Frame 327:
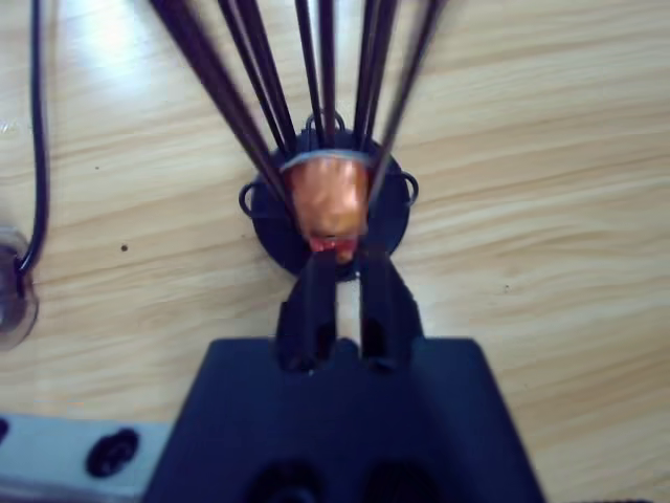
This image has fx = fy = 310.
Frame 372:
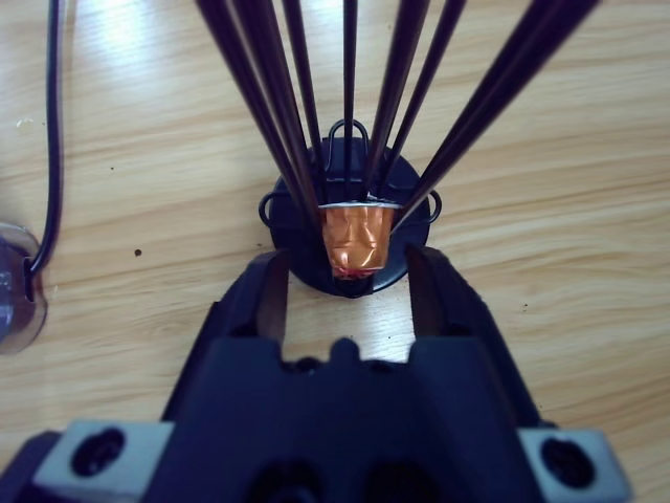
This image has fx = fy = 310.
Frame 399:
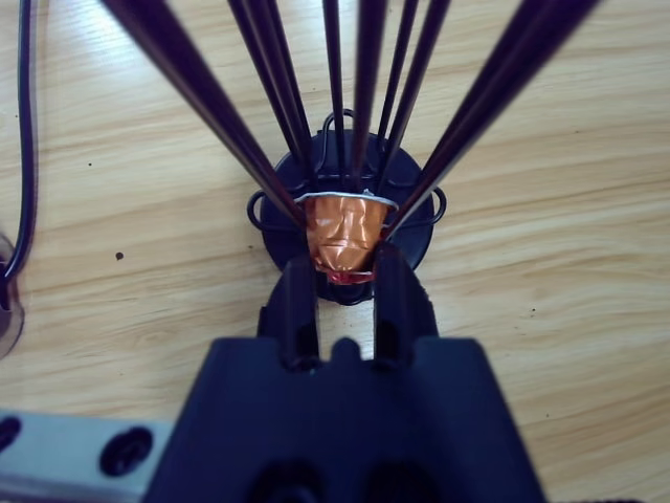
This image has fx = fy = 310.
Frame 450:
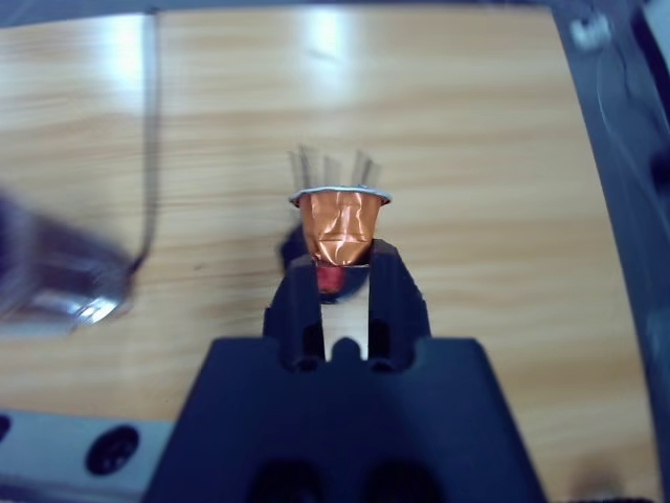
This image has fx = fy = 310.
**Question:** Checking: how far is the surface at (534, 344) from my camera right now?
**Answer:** Approx. 15.1 in.

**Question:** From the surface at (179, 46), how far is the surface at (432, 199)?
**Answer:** Approx. 15.3 in.

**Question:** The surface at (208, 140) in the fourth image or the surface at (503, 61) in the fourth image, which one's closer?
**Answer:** The surface at (208, 140) in the fourth image.

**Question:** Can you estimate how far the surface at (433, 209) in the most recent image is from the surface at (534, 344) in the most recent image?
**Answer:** Approx. 8.2 in.

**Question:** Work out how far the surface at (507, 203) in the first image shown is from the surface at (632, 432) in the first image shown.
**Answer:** Approx. 7.3 in.

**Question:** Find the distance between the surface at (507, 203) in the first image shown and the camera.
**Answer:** Approx. 8.8 in.

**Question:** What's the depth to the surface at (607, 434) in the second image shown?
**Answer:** Approx. 8.3 in.

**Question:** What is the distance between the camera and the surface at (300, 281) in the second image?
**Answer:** Approx. 8.4 in.

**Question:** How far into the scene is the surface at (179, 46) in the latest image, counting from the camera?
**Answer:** Approx. 15.9 in.

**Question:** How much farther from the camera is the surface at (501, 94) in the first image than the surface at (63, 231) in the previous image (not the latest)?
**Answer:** 1.3 in.

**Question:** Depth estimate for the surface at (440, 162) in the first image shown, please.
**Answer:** Approx. 8.9 in.

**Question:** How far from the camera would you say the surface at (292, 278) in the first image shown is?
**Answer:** Approx. 8.6 in.

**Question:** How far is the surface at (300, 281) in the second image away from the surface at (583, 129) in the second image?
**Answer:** Approx. 9.3 in.

